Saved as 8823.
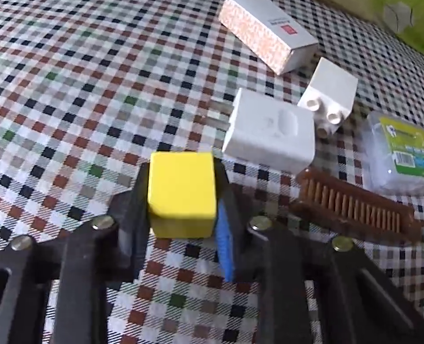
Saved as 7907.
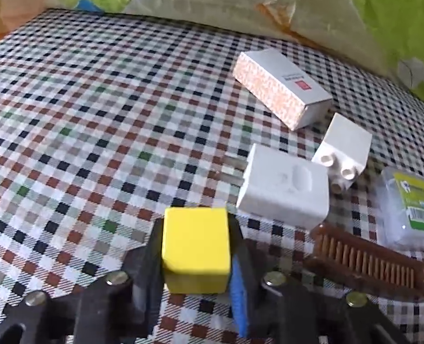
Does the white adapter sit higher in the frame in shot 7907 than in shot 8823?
no

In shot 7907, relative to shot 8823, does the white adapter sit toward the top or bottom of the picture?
bottom

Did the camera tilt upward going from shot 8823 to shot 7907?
yes

